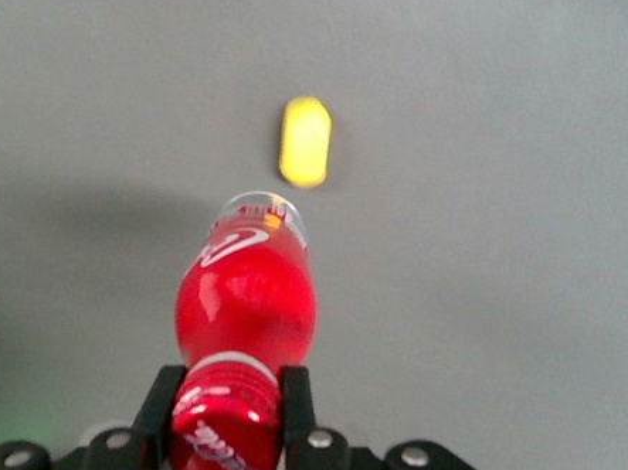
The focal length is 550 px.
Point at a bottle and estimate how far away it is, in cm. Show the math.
Pixel: (241, 293)
Endpoints: (178, 343), (309, 348)
Size in the image = √((309 - 178)² + (348 - 343)²) = 131 px
Physical size ≈ 4.1 cm
Distance from the camera = focal length · physical size / size in the image = 550 · 4.1 / 131 = 17.2 cm
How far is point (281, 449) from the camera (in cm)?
12.3
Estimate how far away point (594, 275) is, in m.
0.59
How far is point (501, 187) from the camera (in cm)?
56.5
